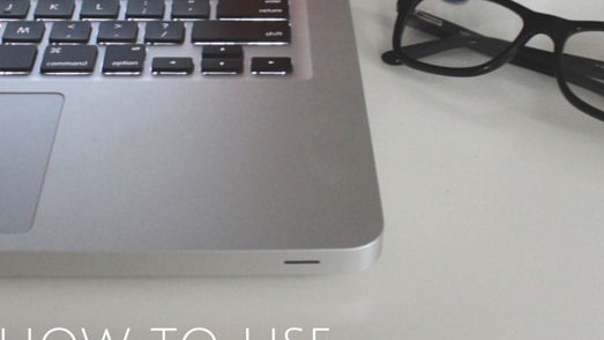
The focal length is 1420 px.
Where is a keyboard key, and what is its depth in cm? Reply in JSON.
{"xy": [240, 32], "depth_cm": 56.4}
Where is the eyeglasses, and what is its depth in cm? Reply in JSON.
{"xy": [571, 59], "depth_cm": 57.1}
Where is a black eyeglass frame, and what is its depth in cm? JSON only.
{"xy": [556, 59], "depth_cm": 56.4}
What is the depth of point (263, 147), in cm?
50.1
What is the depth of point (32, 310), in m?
0.459
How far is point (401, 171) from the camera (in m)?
0.518
